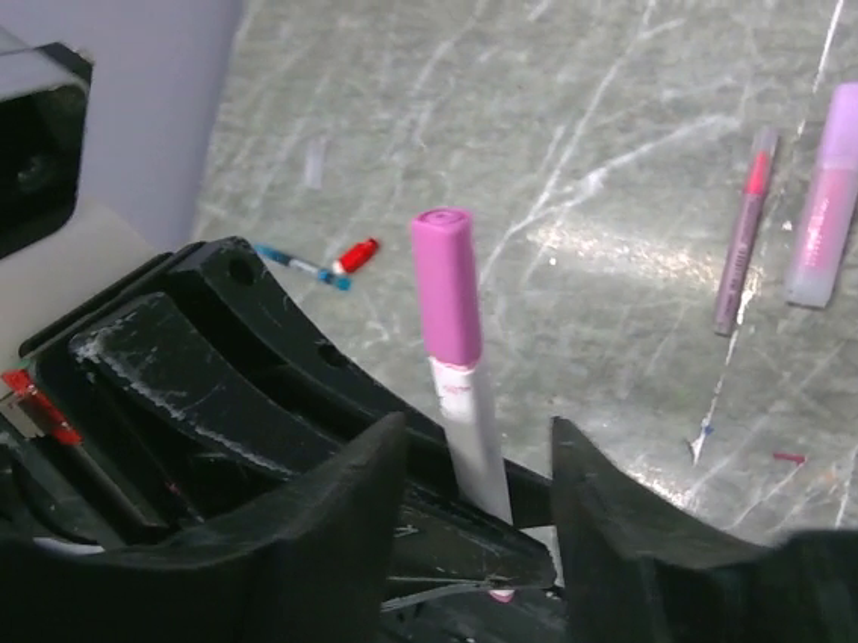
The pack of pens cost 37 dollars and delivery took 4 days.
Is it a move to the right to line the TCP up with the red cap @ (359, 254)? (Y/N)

N

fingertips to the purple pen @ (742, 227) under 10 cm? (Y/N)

N

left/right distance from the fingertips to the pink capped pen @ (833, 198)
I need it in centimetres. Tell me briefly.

18.2 cm to the right.

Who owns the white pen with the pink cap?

I can't tell from the photo who owns that pen.

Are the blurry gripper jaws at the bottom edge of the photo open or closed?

Open, with a gap between them.

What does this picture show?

It shows black robot parts near a white pen with a pink cap, above a scuffed grey-green surface with a few other pens and small coloured items on it.

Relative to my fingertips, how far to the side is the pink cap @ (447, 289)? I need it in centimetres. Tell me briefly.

0.4 cm to the left.

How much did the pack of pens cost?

The pack of pens cost 37 dollars.

